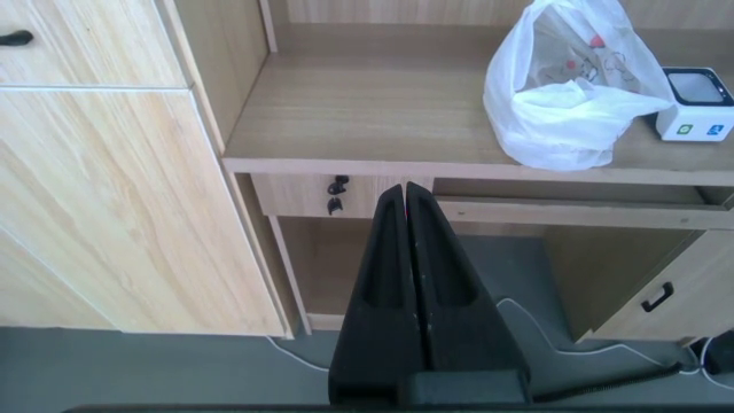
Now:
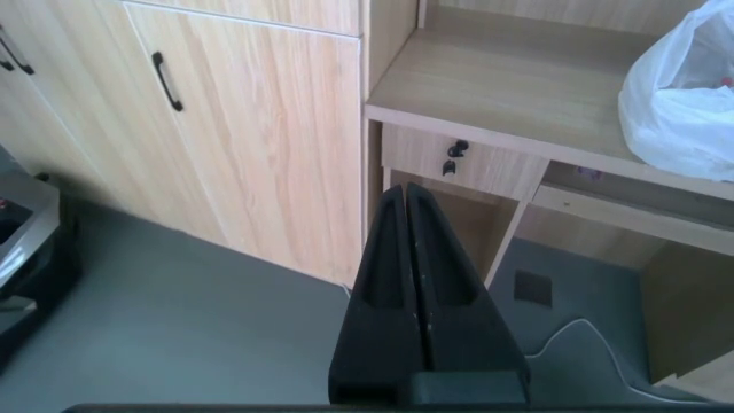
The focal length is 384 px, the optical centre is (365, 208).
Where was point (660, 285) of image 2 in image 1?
[561, 248]
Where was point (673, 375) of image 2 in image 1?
[590, 330]
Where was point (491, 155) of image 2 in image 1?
[374, 184]
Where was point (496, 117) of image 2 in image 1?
[369, 143]
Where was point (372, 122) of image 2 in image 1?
[238, 175]
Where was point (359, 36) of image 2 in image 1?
[189, 86]
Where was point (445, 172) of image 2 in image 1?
[332, 210]
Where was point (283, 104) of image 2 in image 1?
[125, 174]
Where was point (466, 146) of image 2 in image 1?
[346, 179]
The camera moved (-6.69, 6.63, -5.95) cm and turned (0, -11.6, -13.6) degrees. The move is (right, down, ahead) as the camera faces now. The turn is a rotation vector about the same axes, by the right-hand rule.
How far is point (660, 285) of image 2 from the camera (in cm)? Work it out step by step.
In image 1: (561, 248)
Lens distortion: small
Without the rotation = (561, 248) rotated by (0, 11.6, 13.6) degrees = (653, 315)
Disparity in y = 315 - 285 = 30 px
Pixels from centre = 315 - 208 = 107 px
Depth = (focal length × move down - pixels from centre × move ahead) / disparity = (384 × 6.63 - 107 × (-5.95)) / 30 = (2545.92 - (-636.65)) / 30 = 3182.57 / 30 = 106.1 cm
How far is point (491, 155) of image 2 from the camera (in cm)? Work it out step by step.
In image 1: (374, 184)
Lens distortion: small
Without the rotation = (374, 184) rotated by (0, 11.6, 13.6) degrees = (458, 196)
Disparity in y = 196 - 155 = 41 px
Pixels from centre = 196 - 208 = -12 px
Depth = (focal length × move down - pixels from centre × move ahead) / disparity = (384 × 6.63 - (-12) × (-5.95)) / 41 = (2545.92 - 71.4) / 41 = 2474.52 / 41 = 60.4 cm
